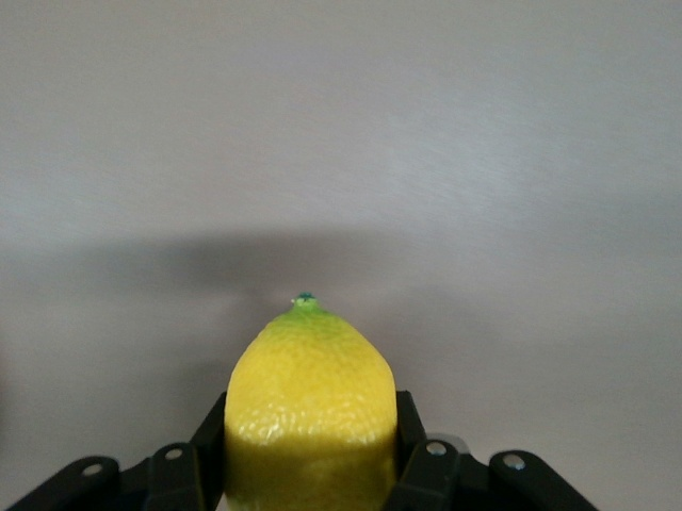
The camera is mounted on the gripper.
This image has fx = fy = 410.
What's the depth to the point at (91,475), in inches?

Roughly 4.0 inches

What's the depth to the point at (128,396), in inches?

Roughly 8.6 inches

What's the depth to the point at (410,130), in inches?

Roughly 8.0 inches

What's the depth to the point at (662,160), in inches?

Roughly 8.0 inches

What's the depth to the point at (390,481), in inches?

Roughly 4.6 inches

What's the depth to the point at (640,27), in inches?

Roughly 7.8 inches

